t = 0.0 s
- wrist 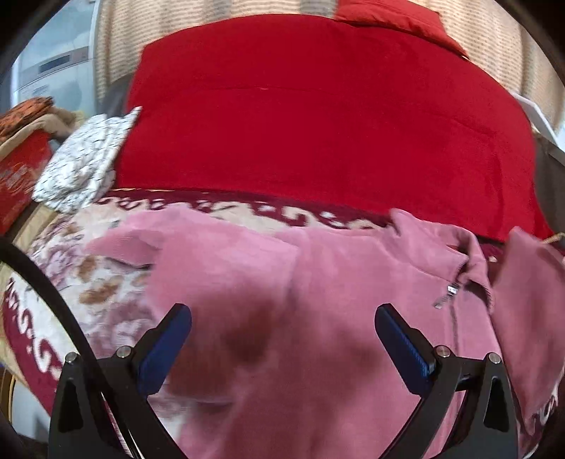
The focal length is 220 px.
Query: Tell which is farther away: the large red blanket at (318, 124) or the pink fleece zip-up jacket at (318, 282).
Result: large red blanket
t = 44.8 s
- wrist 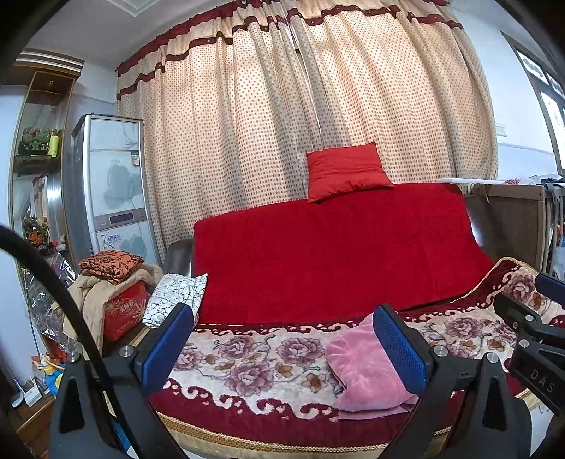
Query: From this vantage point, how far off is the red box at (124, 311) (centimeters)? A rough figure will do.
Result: 71
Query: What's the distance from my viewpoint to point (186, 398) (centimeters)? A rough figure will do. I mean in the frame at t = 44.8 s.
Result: 43
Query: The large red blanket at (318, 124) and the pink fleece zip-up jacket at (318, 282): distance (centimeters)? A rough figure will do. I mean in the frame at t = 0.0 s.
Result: 32
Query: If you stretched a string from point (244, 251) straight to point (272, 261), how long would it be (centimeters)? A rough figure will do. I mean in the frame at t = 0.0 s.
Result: 3
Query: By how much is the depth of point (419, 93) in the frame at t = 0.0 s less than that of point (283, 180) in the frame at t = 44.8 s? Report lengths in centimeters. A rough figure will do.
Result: 86
